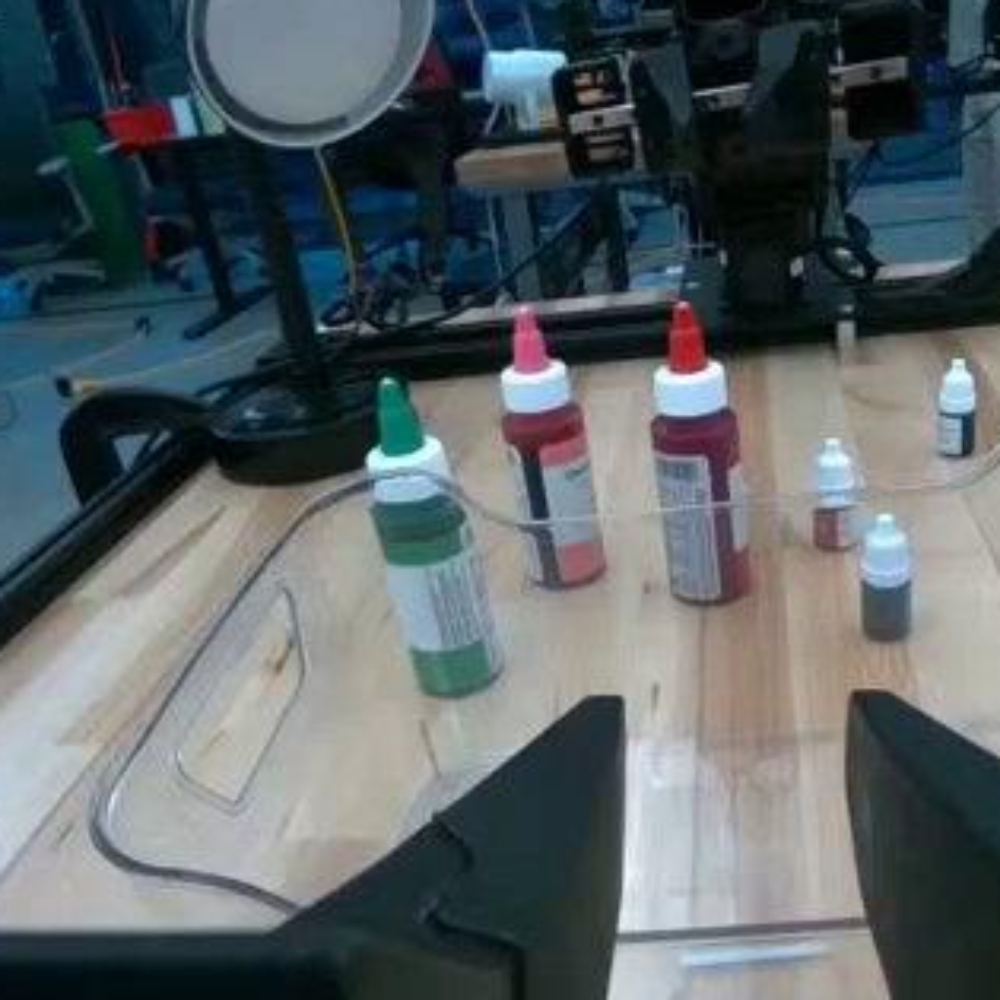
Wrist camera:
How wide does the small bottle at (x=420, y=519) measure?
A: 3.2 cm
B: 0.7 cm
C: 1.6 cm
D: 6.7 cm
A: 3.2 cm
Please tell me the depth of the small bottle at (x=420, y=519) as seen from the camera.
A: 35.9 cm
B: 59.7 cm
A: 35.9 cm
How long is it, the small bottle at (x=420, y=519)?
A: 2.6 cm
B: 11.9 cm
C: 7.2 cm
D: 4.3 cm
B: 11.9 cm
